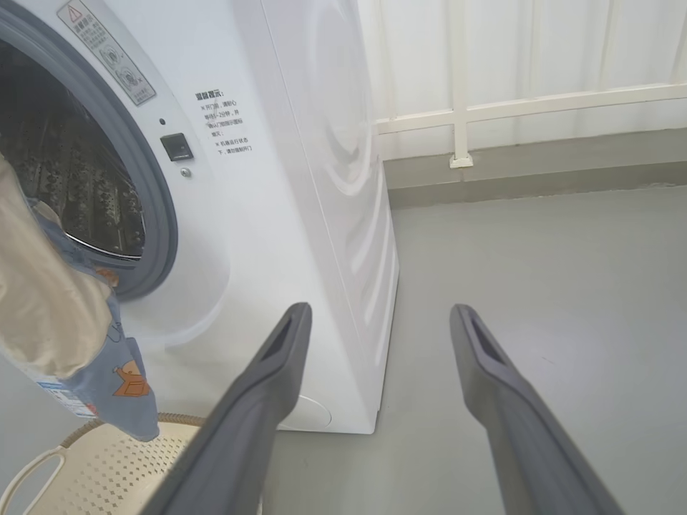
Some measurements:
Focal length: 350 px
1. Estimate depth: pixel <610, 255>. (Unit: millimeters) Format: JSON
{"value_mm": 748}
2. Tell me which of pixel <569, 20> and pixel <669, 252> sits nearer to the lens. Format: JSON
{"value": "pixel <669, 252>"}
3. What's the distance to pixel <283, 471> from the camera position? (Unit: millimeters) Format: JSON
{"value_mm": 528}
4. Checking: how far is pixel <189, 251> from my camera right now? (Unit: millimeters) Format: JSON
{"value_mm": 391}
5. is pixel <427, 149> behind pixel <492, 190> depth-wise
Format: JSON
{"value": true}
